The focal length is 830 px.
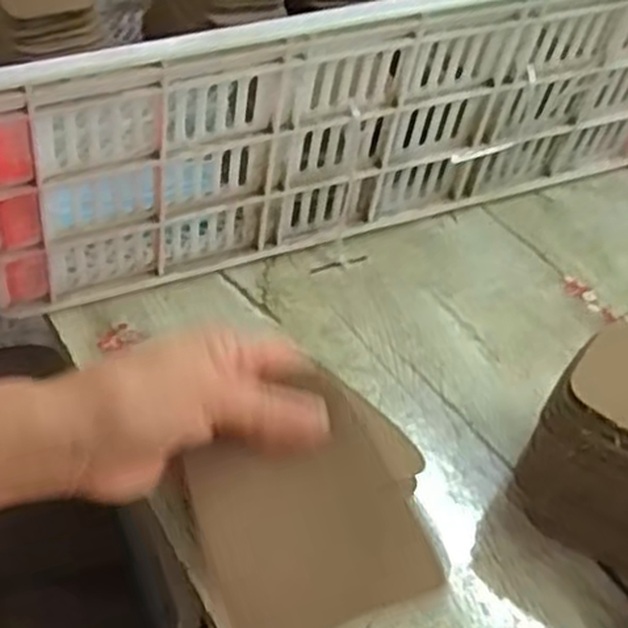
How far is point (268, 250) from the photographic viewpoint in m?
0.644

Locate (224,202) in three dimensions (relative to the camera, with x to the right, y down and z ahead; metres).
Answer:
(-0.064, -0.077, 0.590)

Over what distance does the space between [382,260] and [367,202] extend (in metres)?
0.046

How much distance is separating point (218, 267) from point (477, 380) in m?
0.201

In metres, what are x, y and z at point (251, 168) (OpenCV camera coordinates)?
(-0.045, -0.101, 0.595)

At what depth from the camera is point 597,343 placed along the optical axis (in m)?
0.494

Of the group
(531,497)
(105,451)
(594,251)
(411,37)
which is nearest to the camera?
(105,451)

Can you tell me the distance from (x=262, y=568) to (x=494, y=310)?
0.359 m

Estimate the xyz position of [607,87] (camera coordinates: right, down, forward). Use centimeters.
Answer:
(22.6, -17.6, 71.6)

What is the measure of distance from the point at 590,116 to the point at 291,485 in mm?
507

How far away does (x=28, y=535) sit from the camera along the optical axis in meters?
0.686

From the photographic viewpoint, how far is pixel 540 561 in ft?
1.630

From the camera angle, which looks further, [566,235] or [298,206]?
[566,235]

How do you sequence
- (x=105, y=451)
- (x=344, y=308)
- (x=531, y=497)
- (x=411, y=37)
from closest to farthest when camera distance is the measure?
(x=105, y=451) → (x=531, y=497) → (x=411, y=37) → (x=344, y=308)

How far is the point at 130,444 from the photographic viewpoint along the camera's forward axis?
325mm

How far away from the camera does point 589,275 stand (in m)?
0.697

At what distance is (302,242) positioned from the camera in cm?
65.9

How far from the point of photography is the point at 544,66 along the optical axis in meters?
0.665

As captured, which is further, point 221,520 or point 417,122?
point 417,122

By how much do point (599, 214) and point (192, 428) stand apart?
526 millimetres

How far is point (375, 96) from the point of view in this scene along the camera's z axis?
601 mm

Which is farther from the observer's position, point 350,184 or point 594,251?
point 594,251

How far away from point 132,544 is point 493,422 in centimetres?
33.0
